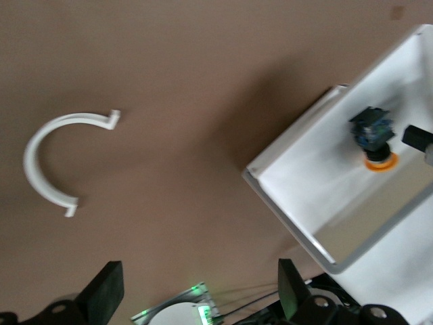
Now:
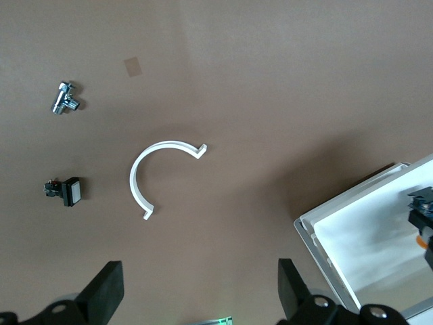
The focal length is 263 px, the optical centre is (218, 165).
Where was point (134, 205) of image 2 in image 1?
[48, 205]
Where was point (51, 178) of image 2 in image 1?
out of view
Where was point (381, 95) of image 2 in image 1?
[308, 8]
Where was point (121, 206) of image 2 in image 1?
[33, 209]
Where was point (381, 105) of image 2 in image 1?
[309, 22]
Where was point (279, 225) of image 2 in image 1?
[227, 180]
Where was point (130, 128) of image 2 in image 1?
[3, 109]
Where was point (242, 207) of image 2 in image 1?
[183, 172]
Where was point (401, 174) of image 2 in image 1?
[344, 95]
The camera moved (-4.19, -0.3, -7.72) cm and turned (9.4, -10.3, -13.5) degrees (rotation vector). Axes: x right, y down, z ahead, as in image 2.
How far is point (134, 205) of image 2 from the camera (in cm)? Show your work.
In image 1: (48, 205)
Lens distortion: small
With the camera's turn undone = (48, 205) rotated by (-9.4, 10.3, 13.5) degrees = (96, 211)
Shift in x = 96 - 134 = -38 px
Pixels from centre = 96 - 218 = -122 px
Depth = (focal length × move right - pixels from centre × move ahead) / shift = (263 × (-4.19) - (-122) × (-7.72)) / (-38) = (-1101.97 - 941.84) / (-38) = -2043.81 / (-38) = 53.8 cm
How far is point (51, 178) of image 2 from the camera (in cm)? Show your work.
In image 1: out of view, so can't triangulate
Estimated depth ≈ 51.0 cm
